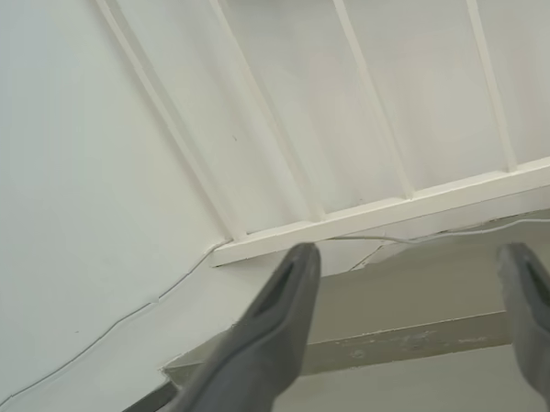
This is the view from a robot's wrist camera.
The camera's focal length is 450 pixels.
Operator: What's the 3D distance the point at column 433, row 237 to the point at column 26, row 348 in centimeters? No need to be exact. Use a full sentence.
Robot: Between the point at column 433, row 237 and the point at column 26, row 348, the distance is 81 cm.
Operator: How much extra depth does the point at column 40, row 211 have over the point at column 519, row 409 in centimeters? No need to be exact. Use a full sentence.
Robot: The point at column 40, row 211 is farther from the camera than the point at column 519, row 409 by 34 cm.
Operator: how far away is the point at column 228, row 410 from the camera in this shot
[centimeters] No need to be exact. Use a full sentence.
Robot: The point at column 228, row 410 sits 7 cm from the camera.
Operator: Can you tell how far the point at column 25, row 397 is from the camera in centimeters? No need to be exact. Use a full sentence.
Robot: The point at column 25, row 397 appears at a camera distance of 96 cm.
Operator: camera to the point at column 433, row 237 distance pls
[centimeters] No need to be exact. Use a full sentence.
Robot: The distance from the camera to the point at column 433, row 237 is 96 cm.
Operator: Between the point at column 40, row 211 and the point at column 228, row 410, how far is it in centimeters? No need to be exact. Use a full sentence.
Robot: In the real scene, the point at column 228, row 410 and the point at column 40, row 211 are separated by 93 cm, point to point.
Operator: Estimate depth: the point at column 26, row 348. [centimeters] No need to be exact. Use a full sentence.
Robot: The distance between the lens and the point at column 26, row 348 is 94 cm.
